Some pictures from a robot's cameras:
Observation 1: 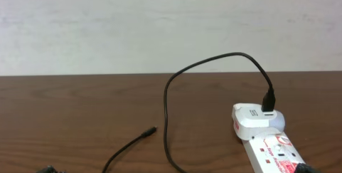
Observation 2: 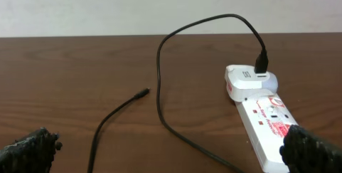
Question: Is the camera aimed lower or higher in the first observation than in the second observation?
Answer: higher

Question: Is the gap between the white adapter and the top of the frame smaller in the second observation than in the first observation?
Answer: yes

